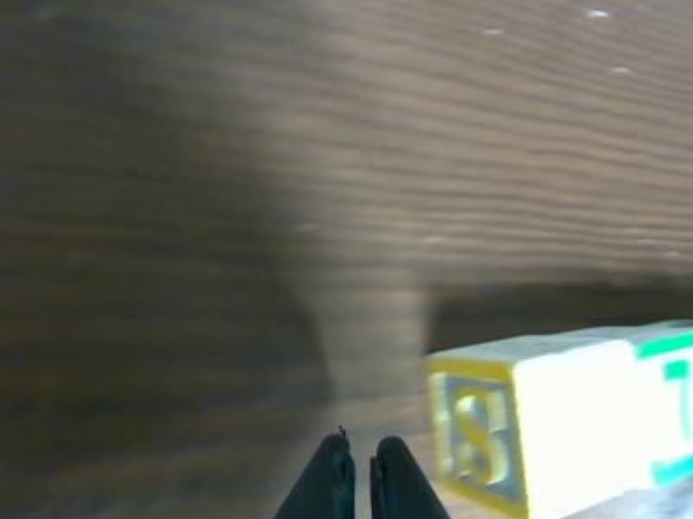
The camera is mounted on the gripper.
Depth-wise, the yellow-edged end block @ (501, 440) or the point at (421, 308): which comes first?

yellow-edged end block @ (501, 440)

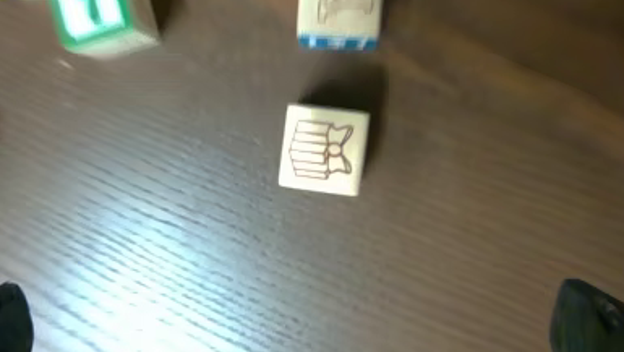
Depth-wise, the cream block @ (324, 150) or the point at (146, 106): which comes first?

cream block @ (324, 150)

